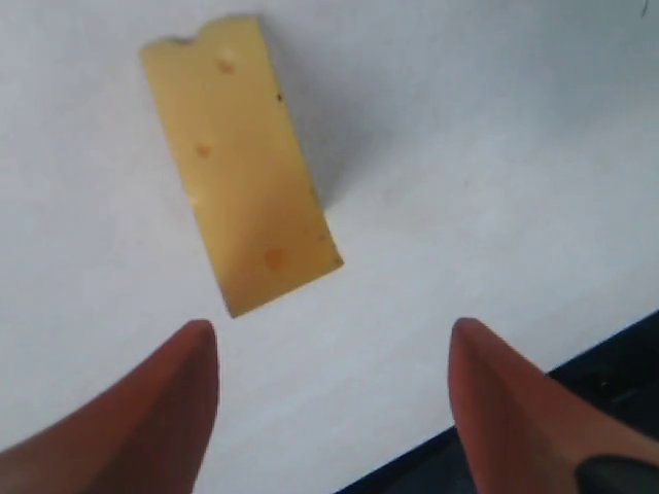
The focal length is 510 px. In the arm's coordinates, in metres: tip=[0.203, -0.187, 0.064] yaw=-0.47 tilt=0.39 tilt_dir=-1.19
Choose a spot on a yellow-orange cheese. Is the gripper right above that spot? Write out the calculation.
Yellow-orange cheese: at (238, 164)
Going straight down, the gripper lands at: (275, 211)
Gap right in the image ≈ -0.014 m
Gap up in the image ≈ 0.036 m
Image right, in the arm's axes = (cos(yaw), sin(yaw)) = (cos(-0.47), sin(-0.47)) = (0.892, -0.453)
Image up, in the arm's axes = (-sin(yaw), cos(yaw)) = (0.453, 0.892)
Move = gap right × image right + gap up × image up = -0.014 × (0.892, -0.453) + 0.036 × (0.453, 0.892) = (0.004, 0.038) m
Target = tip + move = (0.203, -0.187) + (0.004, 0.038) = (0.207, -0.149) m
Distance to move = √(0.004² + 0.038²) = 0.038 m
Lined up (within 0.02 m)? 0.038 ≥ 0.02, so no
